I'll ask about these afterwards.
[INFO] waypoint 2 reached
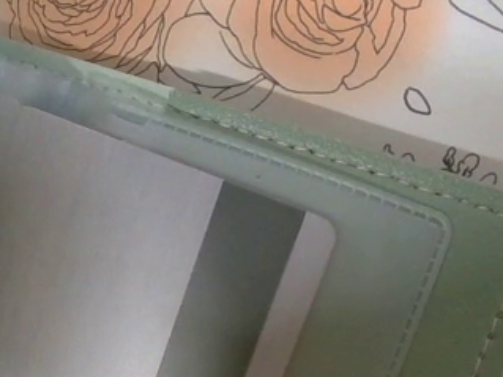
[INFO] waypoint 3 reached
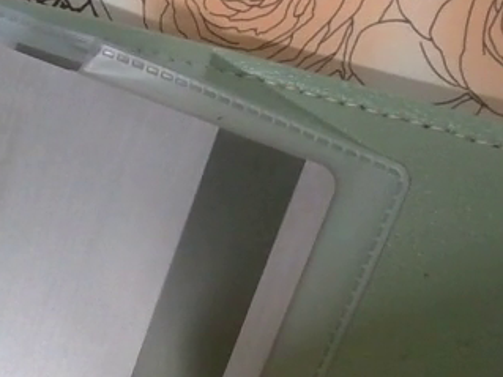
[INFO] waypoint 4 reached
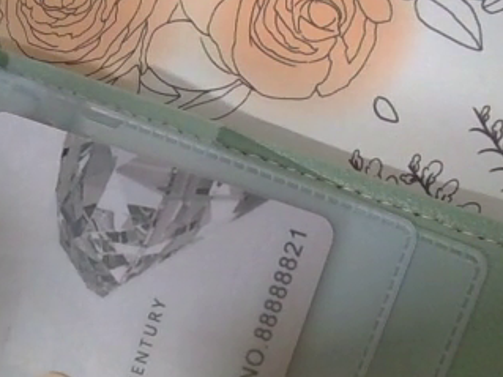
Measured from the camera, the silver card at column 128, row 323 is 90 millimeters away.
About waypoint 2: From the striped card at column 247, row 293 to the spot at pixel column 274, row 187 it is 17 millimeters.
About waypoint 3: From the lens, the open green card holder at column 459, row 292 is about 83 millimeters away.
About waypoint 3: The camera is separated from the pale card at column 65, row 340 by 89 millimeters.
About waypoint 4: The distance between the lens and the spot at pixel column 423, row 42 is 95 millimeters.
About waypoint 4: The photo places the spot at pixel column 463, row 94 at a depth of 93 millimeters.
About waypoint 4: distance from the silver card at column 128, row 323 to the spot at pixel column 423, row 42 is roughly 61 millimeters
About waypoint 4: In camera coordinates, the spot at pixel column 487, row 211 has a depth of 91 millimeters.
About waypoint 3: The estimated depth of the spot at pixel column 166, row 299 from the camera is 88 millimeters.
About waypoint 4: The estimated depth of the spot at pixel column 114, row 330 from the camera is 90 millimeters.
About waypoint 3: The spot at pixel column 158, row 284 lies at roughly 88 millimeters from the camera.
